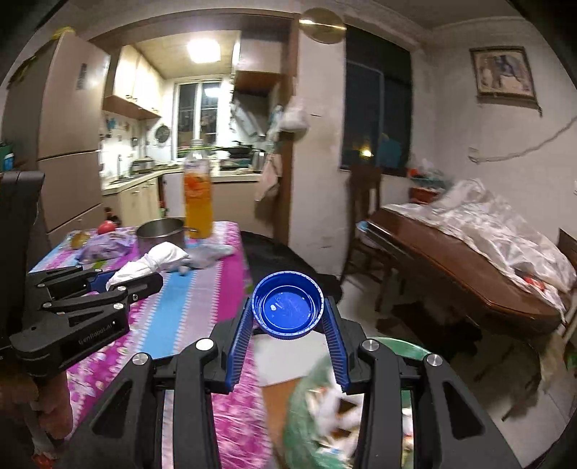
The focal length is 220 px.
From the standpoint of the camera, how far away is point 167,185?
2.734 meters

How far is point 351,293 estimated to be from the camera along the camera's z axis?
1.667 m

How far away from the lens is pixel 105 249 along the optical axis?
468 millimetres

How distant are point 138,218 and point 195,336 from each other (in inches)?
82.20

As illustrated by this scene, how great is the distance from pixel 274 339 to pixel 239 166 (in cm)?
164.7

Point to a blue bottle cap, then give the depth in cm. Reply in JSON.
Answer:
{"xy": [287, 305], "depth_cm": 12.6}

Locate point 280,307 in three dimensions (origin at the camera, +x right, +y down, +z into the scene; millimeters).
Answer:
(-5, 35, 125)

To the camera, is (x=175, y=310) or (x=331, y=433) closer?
(x=331, y=433)

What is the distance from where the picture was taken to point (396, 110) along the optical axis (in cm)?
155.9

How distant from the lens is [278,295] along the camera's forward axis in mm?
130

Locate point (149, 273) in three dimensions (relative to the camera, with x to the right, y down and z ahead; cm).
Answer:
(-12.0, 2.4, 16.5)

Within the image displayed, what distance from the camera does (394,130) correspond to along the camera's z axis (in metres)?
1.635

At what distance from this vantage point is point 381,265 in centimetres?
189.0

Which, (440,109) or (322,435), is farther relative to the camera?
(440,109)

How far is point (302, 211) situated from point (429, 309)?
109.2 cm

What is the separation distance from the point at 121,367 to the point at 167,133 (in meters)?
3.637

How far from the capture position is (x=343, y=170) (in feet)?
5.132

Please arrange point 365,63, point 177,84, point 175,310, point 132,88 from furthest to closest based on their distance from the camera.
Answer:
point 177,84 > point 132,88 > point 365,63 > point 175,310
